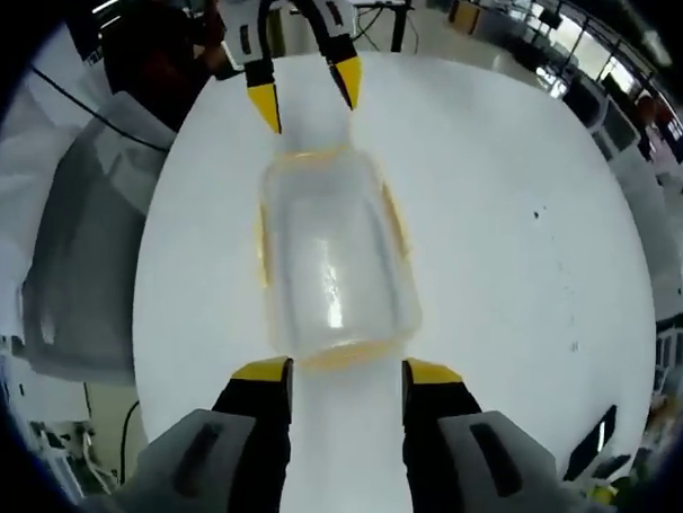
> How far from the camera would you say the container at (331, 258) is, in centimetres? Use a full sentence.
From the lens, the container at (331, 258) is about 24.6 cm away.
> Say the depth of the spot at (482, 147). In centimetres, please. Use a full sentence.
In this image, the depth of the spot at (482, 147) is roughly 30.7 cm.
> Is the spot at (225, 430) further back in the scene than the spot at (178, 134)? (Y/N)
N
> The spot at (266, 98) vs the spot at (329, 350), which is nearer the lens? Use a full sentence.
Of the spot at (266, 98) and the spot at (329, 350), the one in front from the camera's view is the spot at (266, 98).
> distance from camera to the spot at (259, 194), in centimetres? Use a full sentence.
The camera sees the spot at (259, 194) at a depth of 27.5 cm.
